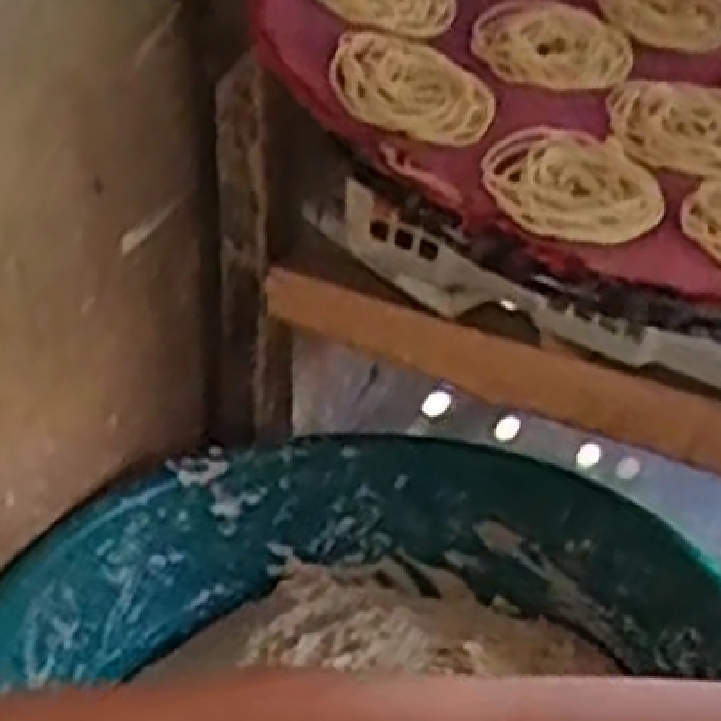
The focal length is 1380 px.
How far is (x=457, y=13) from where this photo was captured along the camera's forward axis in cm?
62.7

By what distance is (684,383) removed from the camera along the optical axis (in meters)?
0.736

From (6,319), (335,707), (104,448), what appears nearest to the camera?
(335,707)

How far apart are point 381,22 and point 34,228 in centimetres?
22.3

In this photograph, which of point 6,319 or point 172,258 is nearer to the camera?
point 6,319

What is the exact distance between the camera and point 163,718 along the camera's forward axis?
16.98 inches

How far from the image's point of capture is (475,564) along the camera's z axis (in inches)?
34.82

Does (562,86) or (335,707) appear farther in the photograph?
(562,86)

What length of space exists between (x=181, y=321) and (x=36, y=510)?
0.152m

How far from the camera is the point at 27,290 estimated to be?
0.725m

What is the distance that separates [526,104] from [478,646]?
1.108 ft

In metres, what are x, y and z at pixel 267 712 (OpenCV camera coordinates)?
(-0.029, 0.110, 0.425)

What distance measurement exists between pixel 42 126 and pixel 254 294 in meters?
0.191

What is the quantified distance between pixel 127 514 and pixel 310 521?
12.3cm

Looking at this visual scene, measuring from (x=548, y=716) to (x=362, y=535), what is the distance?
19.11 inches

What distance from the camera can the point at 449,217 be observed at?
506mm

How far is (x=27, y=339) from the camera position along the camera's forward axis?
2.423 feet

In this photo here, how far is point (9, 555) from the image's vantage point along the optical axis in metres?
0.760

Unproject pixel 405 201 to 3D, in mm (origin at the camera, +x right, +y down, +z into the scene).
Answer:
(17, -58, 521)

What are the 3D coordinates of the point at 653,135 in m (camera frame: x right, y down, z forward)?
(0.119, -0.090, 0.564)

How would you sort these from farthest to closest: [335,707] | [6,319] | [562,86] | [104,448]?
[104,448] → [6,319] → [562,86] → [335,707]

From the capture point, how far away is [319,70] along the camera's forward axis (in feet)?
1.853

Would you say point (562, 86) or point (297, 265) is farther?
point (297, 265)
